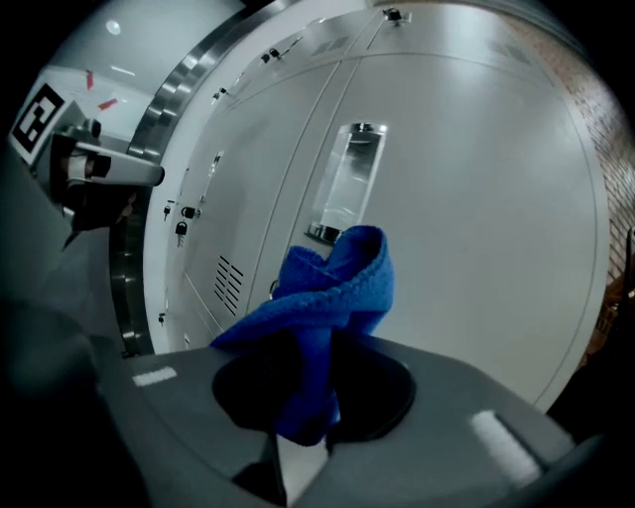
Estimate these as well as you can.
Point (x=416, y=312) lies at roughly eighty-one millimetres from the camera.
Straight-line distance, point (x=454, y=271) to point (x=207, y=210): three hundred thirty-seven millimetres.
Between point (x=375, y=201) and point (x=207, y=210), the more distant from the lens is point (x=207, y=210).
